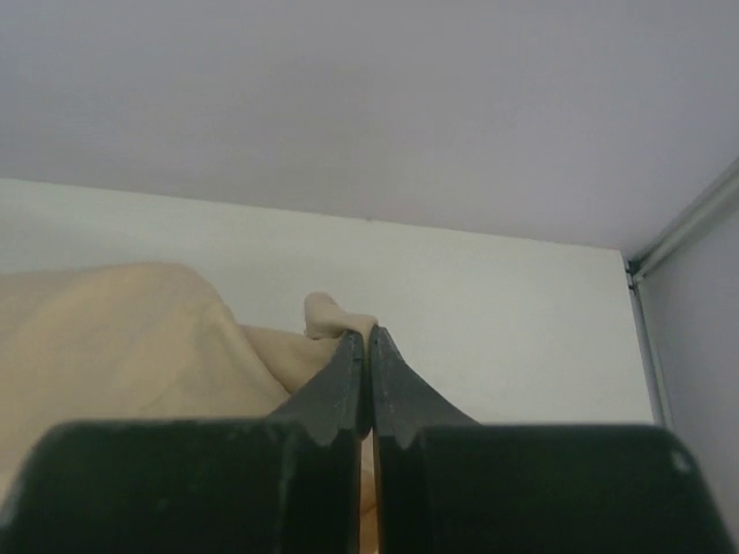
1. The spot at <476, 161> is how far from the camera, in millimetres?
Approx. 584 millimetres.
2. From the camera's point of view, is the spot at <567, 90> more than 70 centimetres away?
No.
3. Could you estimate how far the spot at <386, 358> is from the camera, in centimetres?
Approx. 11.3 centimetres.
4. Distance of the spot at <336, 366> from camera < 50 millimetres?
No.
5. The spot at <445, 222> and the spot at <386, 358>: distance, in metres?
Approx. 0.618 metres.
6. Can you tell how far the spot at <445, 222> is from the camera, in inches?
Approx. 28.0 inches.
